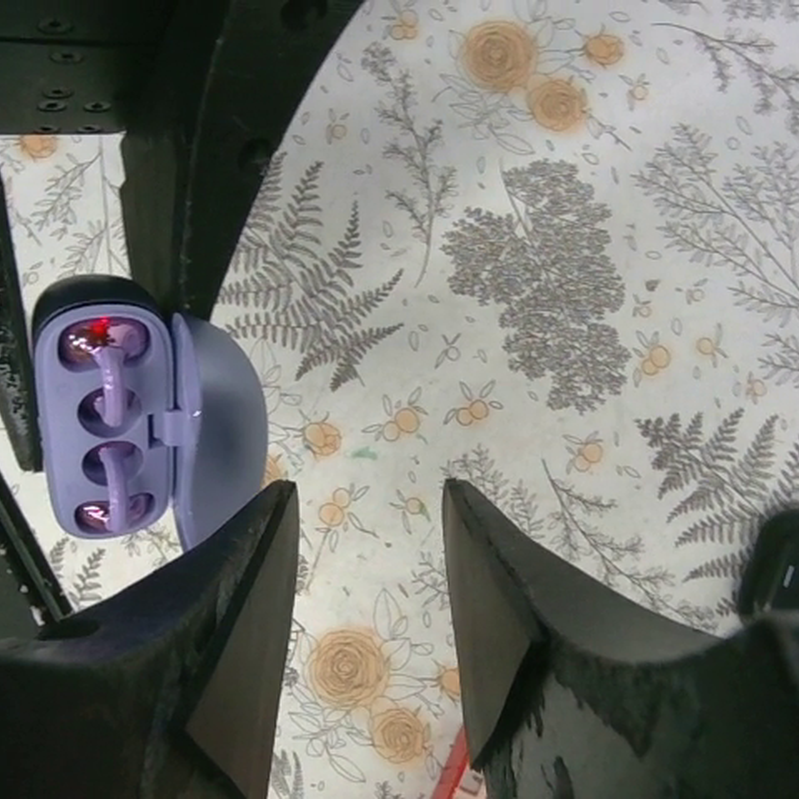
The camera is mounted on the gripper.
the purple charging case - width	4.6 centimetres.
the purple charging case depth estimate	15.6 centimetres.
